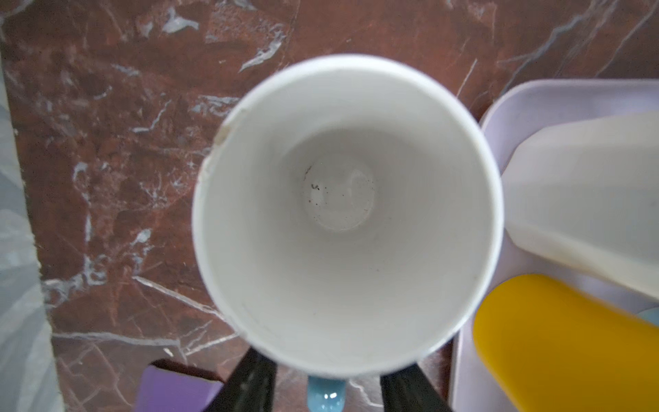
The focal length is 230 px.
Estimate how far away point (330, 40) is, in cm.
15.1
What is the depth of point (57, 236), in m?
0.177
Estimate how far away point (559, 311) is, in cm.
12.9
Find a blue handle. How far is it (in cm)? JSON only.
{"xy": [326, 393], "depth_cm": 8.6}
